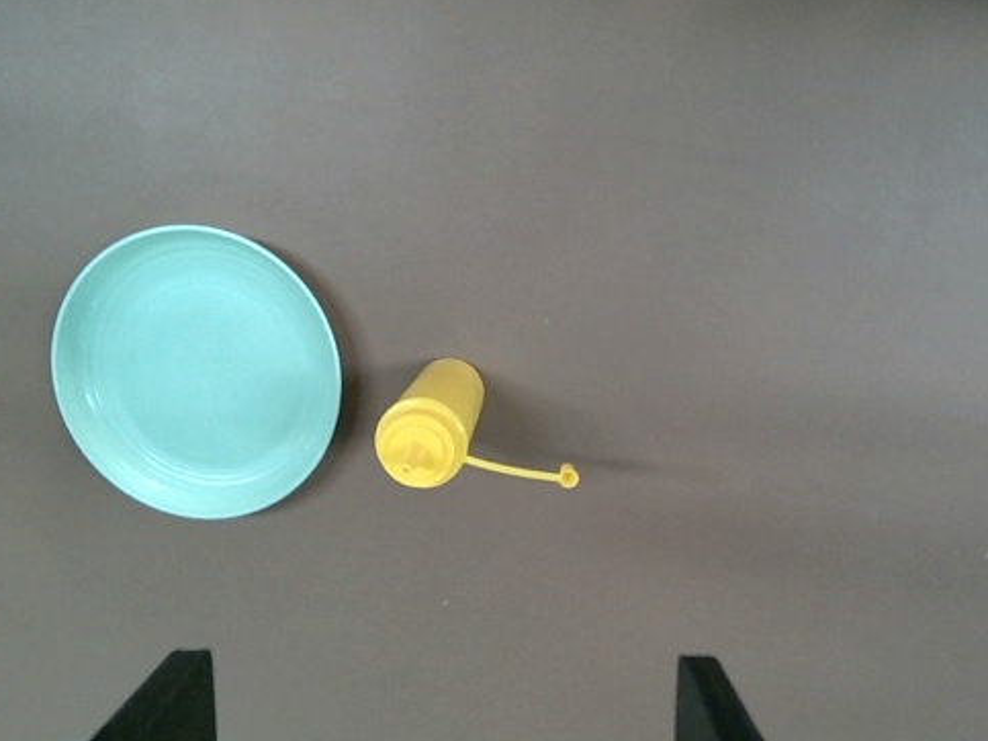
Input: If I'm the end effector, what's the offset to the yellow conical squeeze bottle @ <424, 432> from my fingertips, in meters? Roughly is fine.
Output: 0.03 to the left / 0.01 up / 0.23 forward
